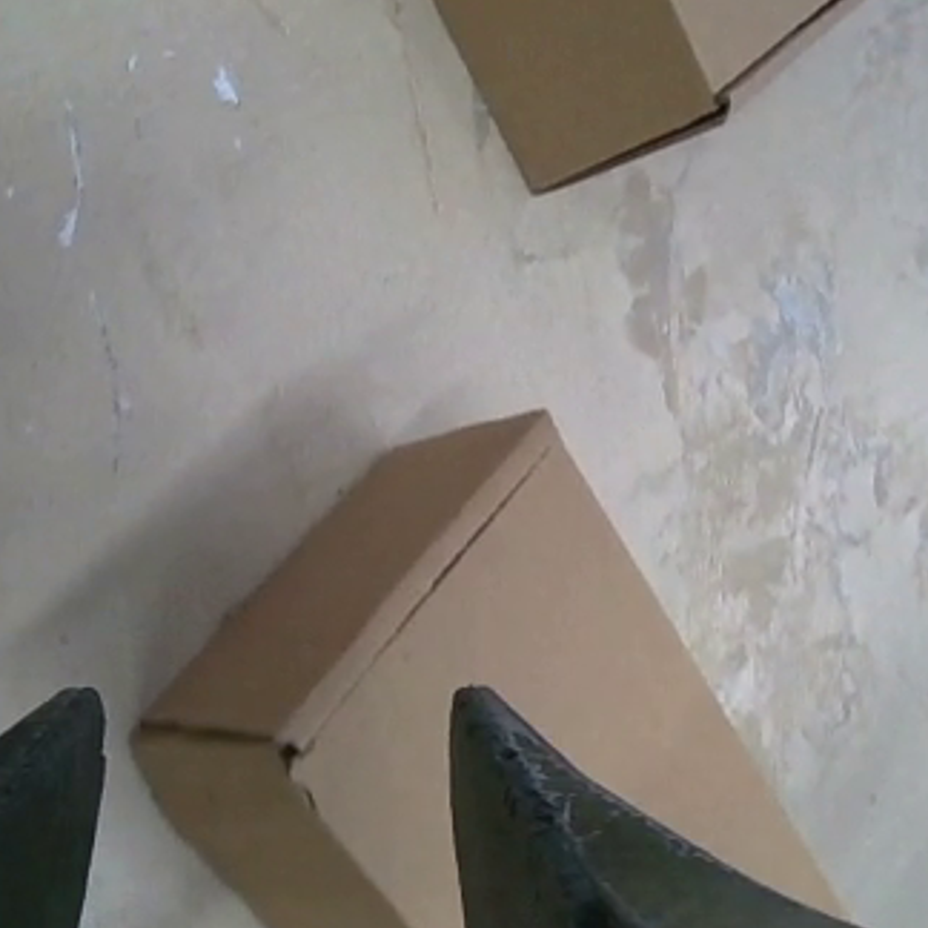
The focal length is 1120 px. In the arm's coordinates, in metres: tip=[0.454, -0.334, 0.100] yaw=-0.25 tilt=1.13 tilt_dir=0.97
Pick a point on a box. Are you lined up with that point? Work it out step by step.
Box: at (474, 562)
Where the gripper would land if it went straight down: (46, 722)
Offset right in the picture ~ 0.061 m
Offset up in the picture ~ 0.030 m
Picture right, in the arm's axes = (cos(yaw), sin(yaw)) = (cos(-0.25), sin(-0.25)) = (0.969, -0.247)
Picture up, in the arm's axes = (-sin(yaw), cos(yaw)) = (0.247, 0.969)
Move = offset right * picture right + offset up * picture up = 0.061 * (0.969, -0.247) + 0.030 * (0.247, 0.969) = (0.067, 0.014) m
Goal = tip + move = (0.454, -0.334) + (0.067, 0.014) = (0.521, -0.320) m
Length of the move = sqrt(0.067**2 + 0.014**2) = 0.068 m
Lined up (within 0.02 m)? 0.068 >= 0.02, so no
